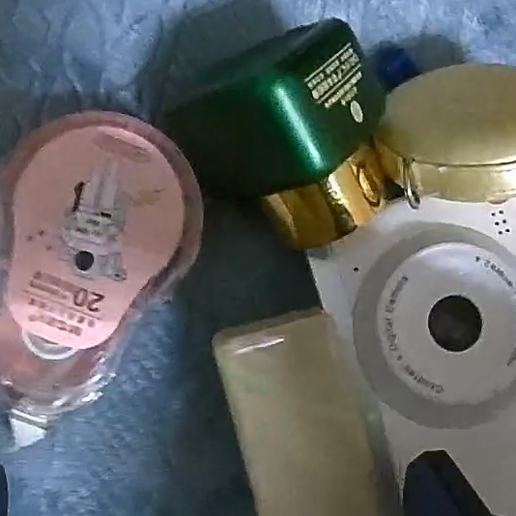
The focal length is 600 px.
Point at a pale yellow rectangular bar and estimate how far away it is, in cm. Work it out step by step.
Pixel: (300, 446)
Edge pixels: (245, 466), (367, 433)
Size in pixels = sqrt((367 - 245)**2 + (466 - 433)**2) = 126 px
Real size ~ 2.6 cm
Distance = focal length * real size / size in pixels = 600 * 2.6 / 126 = 12.4 cm
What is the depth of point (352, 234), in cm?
12.6
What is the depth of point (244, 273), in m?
0.146
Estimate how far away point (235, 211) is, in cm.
14.4
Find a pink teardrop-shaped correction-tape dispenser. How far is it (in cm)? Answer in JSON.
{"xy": [82, 255], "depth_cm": 12.5}
